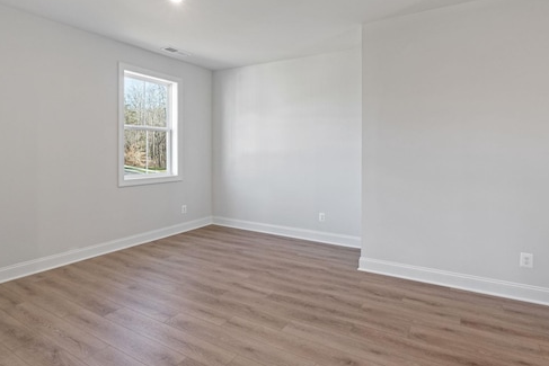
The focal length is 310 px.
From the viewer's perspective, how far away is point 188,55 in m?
4.53

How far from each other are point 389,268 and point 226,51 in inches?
135

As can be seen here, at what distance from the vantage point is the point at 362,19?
3061 mm

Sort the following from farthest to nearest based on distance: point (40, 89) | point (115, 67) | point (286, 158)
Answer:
point (286, 158), point (115, 67), point (40, 89)

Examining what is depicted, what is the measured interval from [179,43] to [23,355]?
134 inches

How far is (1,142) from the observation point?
3.15 metres

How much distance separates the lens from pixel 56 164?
3.57 meters

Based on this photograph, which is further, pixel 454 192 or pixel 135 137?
pixel 135 137

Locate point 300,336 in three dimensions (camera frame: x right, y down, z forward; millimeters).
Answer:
(184, 1033, 2203)

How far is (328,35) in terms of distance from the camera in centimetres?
356

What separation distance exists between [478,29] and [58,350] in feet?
13.1

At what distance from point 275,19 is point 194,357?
3.01m

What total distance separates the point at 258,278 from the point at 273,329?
0.93 meters

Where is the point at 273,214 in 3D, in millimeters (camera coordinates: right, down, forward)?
(-2, 474, 4922)

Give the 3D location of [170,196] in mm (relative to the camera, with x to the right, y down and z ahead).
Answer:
(-1544, 187, 4888)

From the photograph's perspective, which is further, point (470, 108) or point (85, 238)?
point (85, 238)

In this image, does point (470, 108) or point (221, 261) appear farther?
point (221, 261)

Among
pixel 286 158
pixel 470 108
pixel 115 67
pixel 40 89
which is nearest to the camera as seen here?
pixel 470 108

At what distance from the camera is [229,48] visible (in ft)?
13.6

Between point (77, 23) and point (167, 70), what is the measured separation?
52.6 inches

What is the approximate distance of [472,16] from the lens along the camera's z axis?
2.60 m

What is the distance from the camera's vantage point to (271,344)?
2.13 metres

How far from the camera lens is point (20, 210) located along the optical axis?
3325mm
